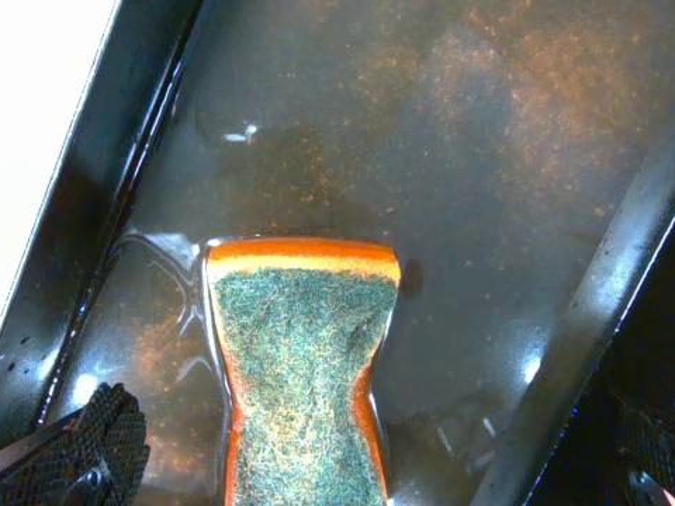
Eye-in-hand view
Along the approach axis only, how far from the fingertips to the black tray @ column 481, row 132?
3.2 in
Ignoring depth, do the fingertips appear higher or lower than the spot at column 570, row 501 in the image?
higher
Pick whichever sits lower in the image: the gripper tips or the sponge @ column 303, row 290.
the gripper tips
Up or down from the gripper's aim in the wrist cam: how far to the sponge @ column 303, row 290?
up: 0.4 in
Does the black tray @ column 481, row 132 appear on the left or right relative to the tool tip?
right
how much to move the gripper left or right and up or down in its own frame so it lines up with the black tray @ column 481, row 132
right: 1.5 in, up: 1.7 in
